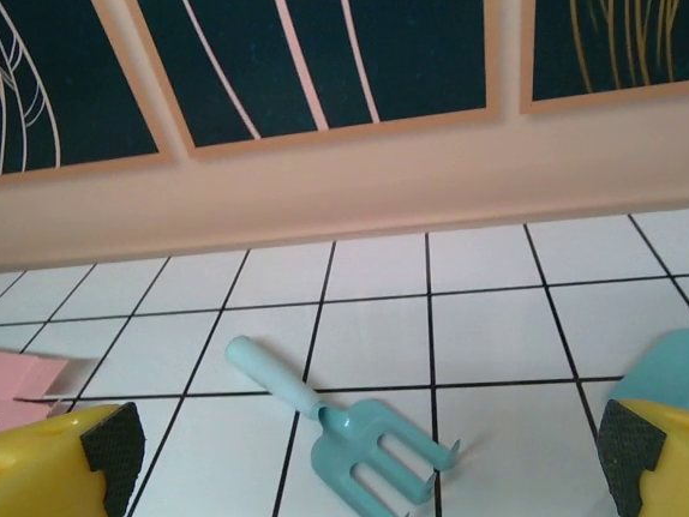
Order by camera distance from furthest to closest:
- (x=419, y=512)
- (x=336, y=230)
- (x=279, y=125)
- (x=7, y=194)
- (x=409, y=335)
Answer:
(x=7, y=194)
(x=336, y=230)
(x=279, y=125)
(x=409, y=335)
(x=419, y=512)

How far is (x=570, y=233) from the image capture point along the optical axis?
1.485 feet

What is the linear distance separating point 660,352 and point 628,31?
0.916ft

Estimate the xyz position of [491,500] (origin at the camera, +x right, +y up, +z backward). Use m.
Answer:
(0.086, -0.142, -0.274)

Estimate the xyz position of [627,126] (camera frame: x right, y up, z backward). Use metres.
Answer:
(0.275, 0.128, -0.447)

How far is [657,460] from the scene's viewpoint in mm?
75

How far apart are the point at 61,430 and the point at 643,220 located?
50.3 centimetres

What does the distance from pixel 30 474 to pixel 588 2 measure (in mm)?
480

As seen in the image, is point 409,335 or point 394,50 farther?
point 394,50

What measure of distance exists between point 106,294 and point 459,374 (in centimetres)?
39.1

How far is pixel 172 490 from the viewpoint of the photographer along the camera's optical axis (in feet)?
1.054

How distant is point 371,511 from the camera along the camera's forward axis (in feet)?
0.920

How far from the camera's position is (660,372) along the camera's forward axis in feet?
0.983

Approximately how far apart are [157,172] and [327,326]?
0.917 ft

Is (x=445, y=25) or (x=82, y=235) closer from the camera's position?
(x=445, y=25)

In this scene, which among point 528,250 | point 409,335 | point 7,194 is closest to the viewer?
point 409,335

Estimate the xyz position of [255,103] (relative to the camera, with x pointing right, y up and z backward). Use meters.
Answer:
(-0.090, 0.156, -0.479)

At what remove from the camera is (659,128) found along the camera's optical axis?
44.5cm

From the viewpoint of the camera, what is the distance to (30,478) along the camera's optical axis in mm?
66

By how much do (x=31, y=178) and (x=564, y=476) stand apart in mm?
620

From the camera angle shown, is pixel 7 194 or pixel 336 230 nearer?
pixel 336 230

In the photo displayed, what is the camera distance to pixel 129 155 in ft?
1.742

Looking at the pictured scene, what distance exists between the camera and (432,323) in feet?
1.298
